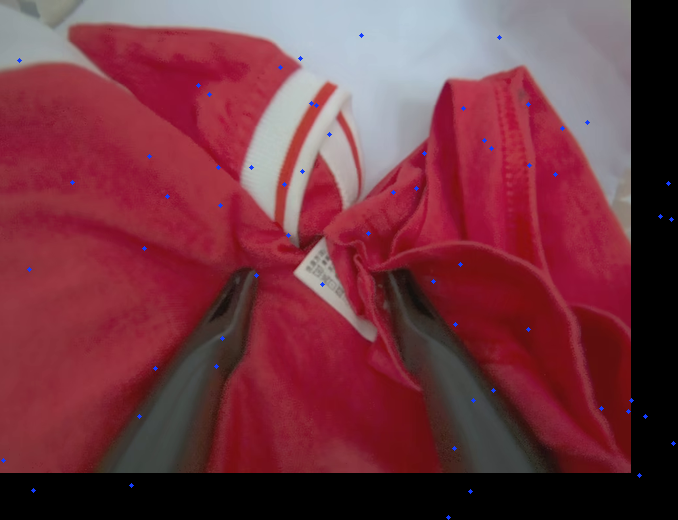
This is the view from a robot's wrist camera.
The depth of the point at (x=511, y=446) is 5.4 centimetres.
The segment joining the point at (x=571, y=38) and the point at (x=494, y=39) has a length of 7.1 centimetres.
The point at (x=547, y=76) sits 21.4 centimetres from the camera.
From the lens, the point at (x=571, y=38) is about 21.6 centimetres away.
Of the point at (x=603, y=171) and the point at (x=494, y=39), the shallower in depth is the point at (x=494, y=39).
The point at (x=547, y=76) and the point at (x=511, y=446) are 24.8 centimetres apart.
